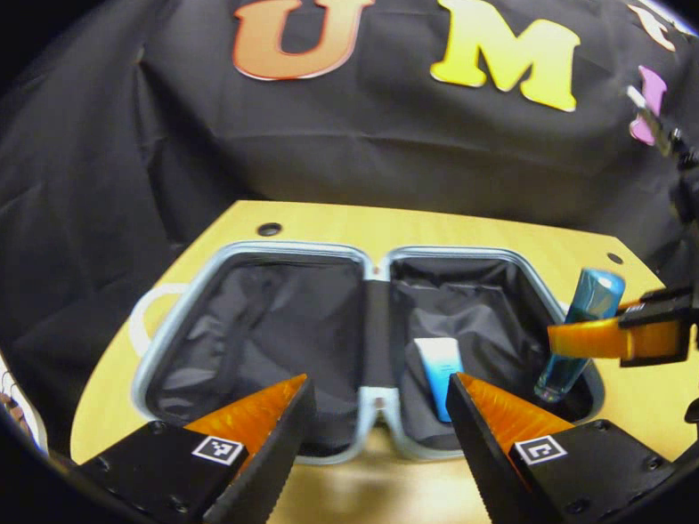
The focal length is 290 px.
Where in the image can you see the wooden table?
(372,507)

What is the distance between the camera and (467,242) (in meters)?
0.527

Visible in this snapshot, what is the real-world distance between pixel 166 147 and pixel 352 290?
63.1 cm

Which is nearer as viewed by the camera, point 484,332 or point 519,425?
point 519,425

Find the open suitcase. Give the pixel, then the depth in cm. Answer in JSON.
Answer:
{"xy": [283, 247], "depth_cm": 38.2}

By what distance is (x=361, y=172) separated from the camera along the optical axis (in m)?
0.587

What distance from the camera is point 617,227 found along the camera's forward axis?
574 mm

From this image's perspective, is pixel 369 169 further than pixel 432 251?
Yes

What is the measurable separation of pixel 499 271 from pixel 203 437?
0.414 meters

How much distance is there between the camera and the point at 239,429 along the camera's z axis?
0.084 meters

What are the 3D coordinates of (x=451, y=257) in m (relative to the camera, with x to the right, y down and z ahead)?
(0.141, -0.007, 0.379)

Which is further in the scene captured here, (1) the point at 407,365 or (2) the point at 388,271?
(2) the point at 388,271

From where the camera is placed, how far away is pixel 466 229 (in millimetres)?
571

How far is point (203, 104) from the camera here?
1.631 feet

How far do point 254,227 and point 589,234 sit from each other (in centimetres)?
84.9

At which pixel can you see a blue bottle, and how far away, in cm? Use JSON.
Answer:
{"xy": [597, 294], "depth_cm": 15.7}

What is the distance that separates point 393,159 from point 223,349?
50.9 cm

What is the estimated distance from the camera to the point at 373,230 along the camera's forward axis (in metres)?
0.547

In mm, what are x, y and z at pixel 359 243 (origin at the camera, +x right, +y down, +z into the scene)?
(17, -38, 510)

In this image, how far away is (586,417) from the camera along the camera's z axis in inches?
6.31
